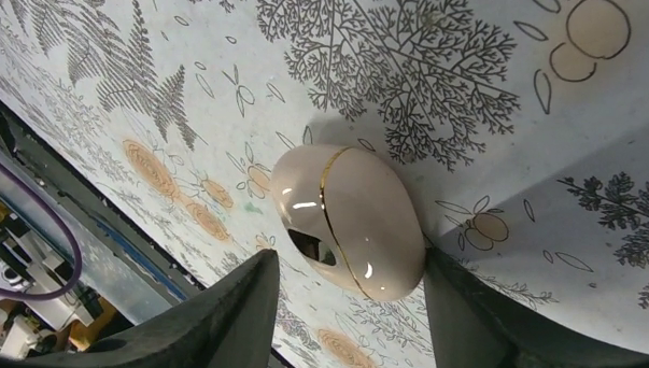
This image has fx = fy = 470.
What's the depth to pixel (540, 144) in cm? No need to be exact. Approximately 10 centimetres
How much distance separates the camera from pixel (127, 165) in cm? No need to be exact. Approximately 28 centimetres
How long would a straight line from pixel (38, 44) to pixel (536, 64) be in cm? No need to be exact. Approximately 24 centimetres
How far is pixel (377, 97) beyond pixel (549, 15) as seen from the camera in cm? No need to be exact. Approximately 4 centimetres
